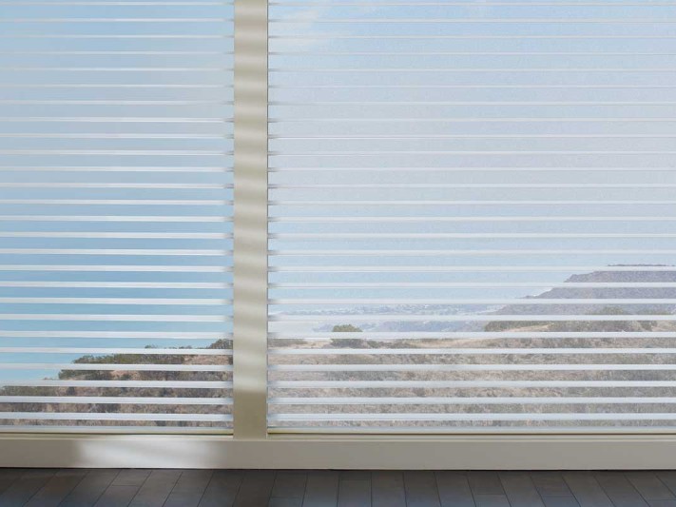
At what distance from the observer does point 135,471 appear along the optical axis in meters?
3.53

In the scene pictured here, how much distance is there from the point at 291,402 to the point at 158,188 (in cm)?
106

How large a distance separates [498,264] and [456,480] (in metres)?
0.90

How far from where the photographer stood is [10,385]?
11.8 ft

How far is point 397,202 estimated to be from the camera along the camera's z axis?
3.67 m

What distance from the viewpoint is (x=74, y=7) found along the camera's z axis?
11.7 ft

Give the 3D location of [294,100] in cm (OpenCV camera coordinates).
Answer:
(-18, -64, 363)

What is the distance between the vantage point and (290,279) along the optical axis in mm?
3649

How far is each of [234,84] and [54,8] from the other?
827mm

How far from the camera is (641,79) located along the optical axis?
3.76 meters

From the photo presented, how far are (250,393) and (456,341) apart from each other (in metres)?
0.89

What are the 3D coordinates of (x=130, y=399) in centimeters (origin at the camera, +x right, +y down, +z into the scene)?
(-87, 61, 362)

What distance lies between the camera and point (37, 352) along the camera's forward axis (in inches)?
141

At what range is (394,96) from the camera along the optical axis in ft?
12.0

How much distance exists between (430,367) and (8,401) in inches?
70.3

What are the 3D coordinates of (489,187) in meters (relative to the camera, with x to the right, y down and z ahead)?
(0.62, -0.27, 3.70)

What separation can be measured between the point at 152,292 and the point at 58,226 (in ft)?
1.58

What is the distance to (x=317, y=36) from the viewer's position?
3.63 m
